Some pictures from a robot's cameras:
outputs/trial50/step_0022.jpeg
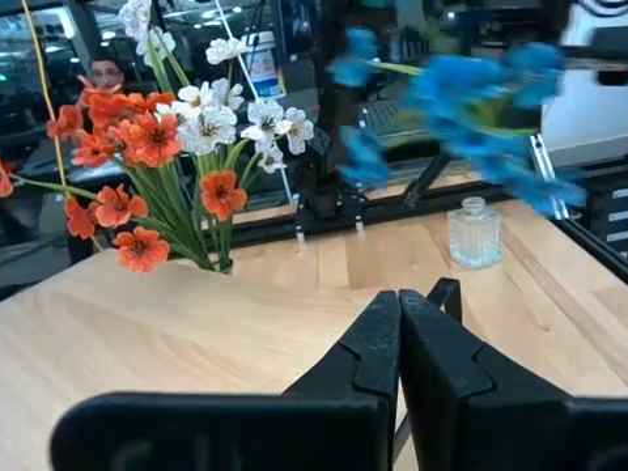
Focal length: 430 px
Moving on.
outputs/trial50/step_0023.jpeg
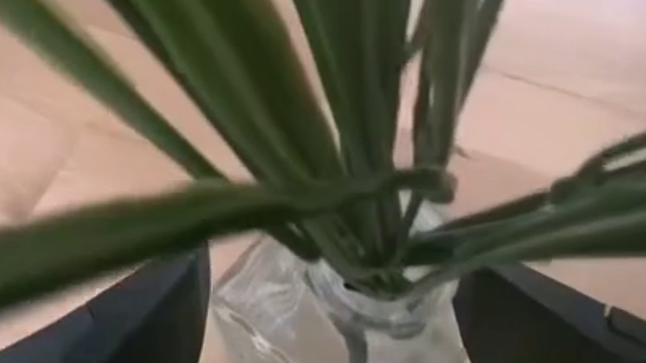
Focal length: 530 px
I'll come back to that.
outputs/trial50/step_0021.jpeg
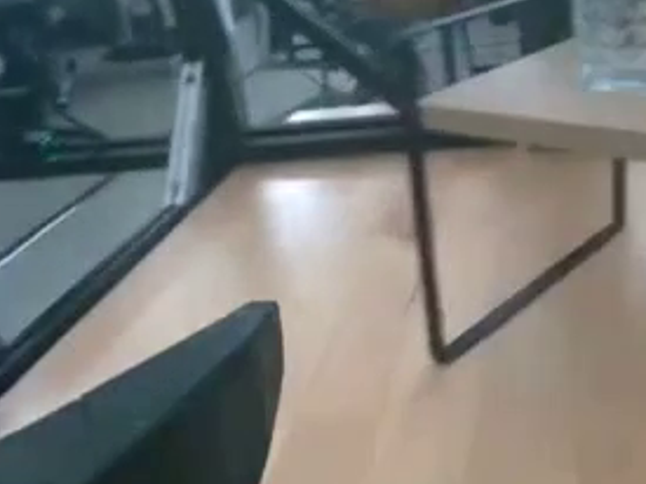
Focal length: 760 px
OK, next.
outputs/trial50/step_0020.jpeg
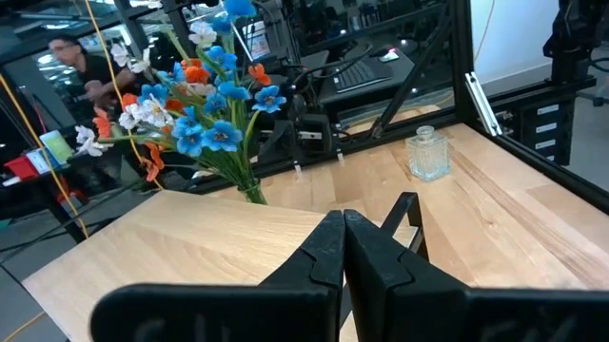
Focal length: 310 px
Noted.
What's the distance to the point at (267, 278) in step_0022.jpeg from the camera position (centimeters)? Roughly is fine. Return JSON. {"value_cm": 68}
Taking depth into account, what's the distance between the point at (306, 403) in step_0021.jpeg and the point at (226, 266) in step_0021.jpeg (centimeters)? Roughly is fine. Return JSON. {"value_cm": 19}
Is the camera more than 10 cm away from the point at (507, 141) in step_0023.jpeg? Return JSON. {"value": true}
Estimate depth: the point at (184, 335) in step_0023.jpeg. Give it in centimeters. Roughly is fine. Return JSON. {"value_cm": 9}
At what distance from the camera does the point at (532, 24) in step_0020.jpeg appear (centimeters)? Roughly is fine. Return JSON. {"value_cm": 264}
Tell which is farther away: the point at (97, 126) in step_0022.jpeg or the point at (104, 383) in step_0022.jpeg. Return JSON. {"value": "point at (97, 126) in step_0022.jpeg"}
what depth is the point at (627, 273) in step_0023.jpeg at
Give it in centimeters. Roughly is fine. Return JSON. {"value_cm": 19}
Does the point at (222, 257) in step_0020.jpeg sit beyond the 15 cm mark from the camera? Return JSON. {"value": true}
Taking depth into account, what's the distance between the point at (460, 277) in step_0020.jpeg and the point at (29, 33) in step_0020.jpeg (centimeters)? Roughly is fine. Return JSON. {"value_cm": 426}
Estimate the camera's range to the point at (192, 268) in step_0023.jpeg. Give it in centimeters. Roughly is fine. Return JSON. {"value_cm": 9}
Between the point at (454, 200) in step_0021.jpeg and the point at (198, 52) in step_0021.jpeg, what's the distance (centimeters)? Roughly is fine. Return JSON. {"value_cm": 30}
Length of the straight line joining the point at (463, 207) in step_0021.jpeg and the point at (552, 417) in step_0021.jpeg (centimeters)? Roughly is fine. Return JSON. {"value_cm": 26}
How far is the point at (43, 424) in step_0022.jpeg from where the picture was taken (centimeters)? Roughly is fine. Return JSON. {"value_cm": 26}
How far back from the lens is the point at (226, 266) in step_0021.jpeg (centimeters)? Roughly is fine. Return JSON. {"value_cm": 58}
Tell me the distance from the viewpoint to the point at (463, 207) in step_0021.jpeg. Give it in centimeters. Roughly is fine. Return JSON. {"value_cm": 60}
